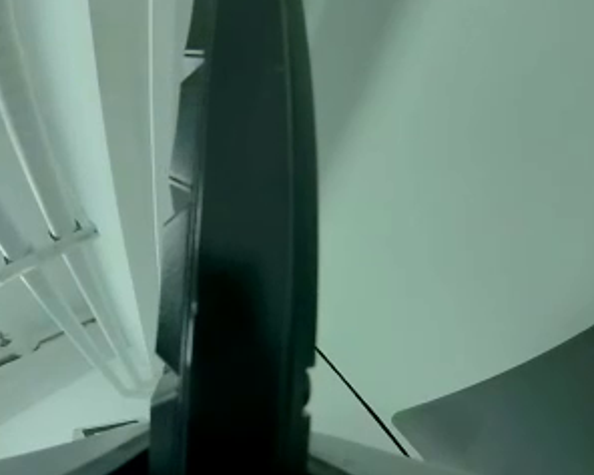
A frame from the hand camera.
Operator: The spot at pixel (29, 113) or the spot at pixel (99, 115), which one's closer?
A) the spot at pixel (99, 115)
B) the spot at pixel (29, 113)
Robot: B
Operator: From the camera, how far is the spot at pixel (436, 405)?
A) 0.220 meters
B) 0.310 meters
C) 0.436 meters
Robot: C
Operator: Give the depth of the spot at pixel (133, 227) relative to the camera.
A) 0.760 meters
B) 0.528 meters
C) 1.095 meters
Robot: C
